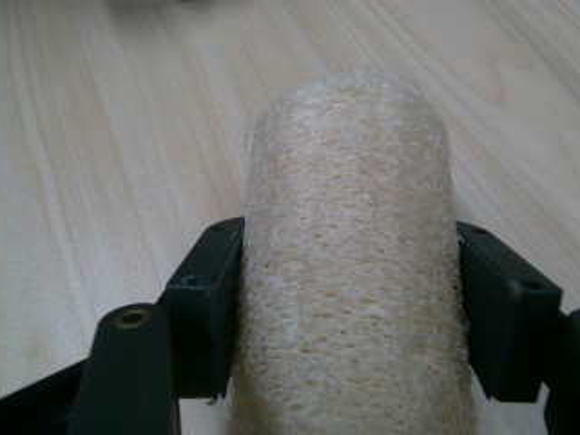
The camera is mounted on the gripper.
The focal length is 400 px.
What is the depth value of pixel 35,334?
A: 33.3 centimeters
B: 19.3 centimeters
C: 11.2 centimeters
=> C
depth of pixel 256,86
A: 9.2 centimeters
B: 14.8 centimeters
C: 5.7 centimeters
=> B
Which is at less depth: pixel 62,256 or pixel 162,77?
A: pixel 62,256
B: pixel 162,77
=> A
How far from the camera would you say pixel 71,232 is?
A: 6.3 centimeters
B: 12.5 centimeters
=> B
Would you say pixel 227,104 or pixel 414,316 is farther from the camera?
A: pixel 414,316
B: pixel 227,104
=> B
I want to know how far pixel 35,334 is from pixel 162,77.
A: 4.7 centimeters
B: 9.8 centimeters
=> B
